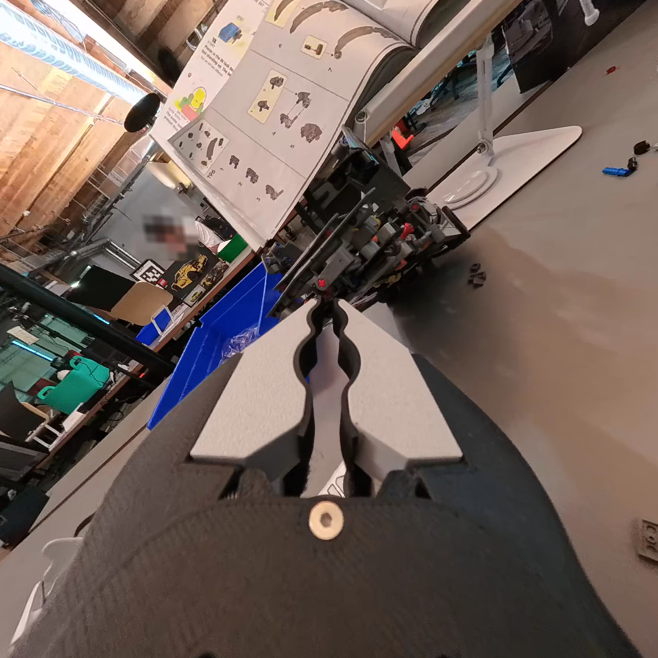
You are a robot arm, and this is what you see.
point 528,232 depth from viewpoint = 284 mm
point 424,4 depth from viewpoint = 265 mm
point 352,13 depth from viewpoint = 294 mm
